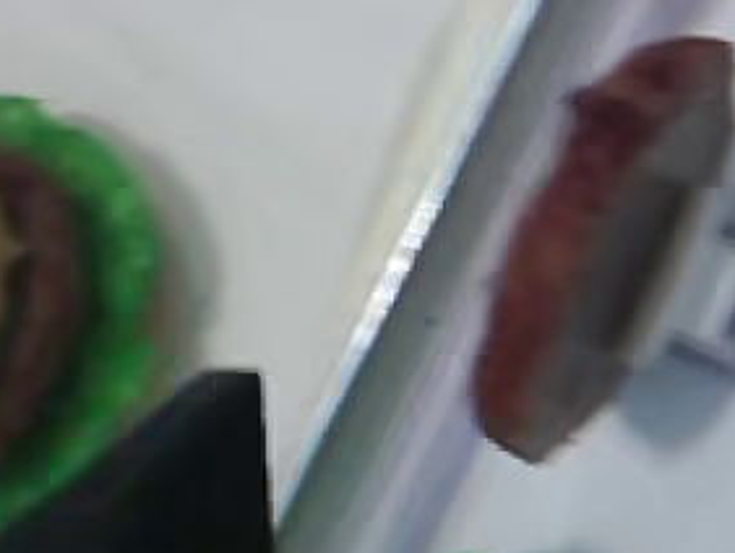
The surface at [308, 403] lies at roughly 32.9 cm from the camera.
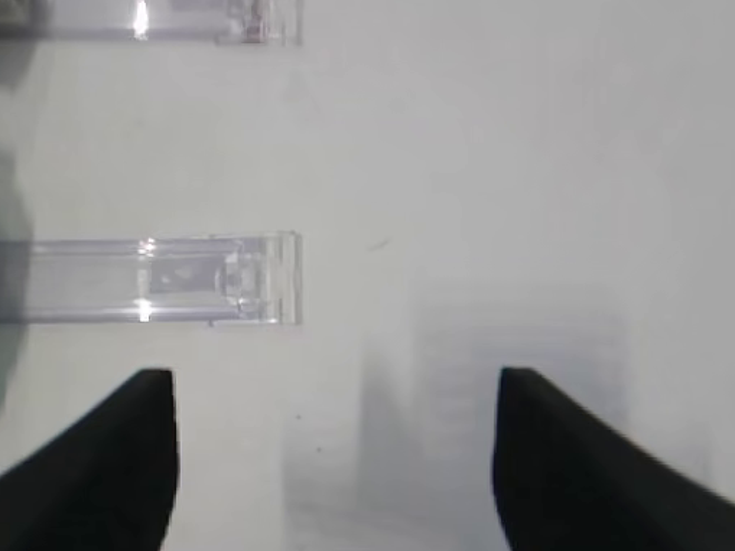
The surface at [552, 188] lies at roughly 30.9 cm from the camera.
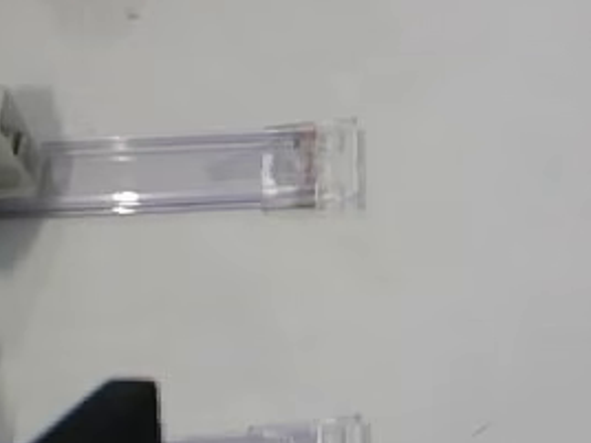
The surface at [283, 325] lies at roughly 36.8 cm from the camera.
